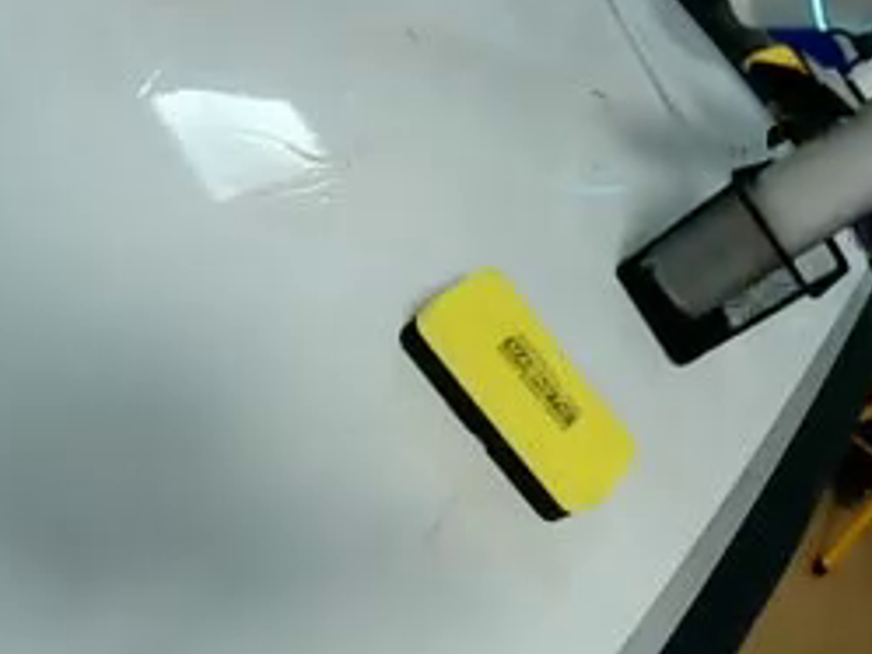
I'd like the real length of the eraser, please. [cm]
11.3 centimeters
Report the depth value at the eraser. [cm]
31.2 centimeters
